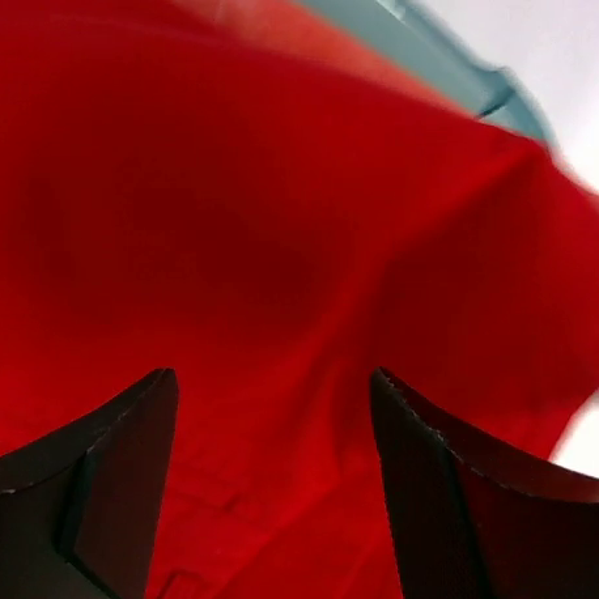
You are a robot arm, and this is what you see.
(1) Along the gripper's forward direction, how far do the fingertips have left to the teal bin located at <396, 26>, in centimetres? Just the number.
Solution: 14
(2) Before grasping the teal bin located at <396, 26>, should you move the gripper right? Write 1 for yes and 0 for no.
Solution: 1
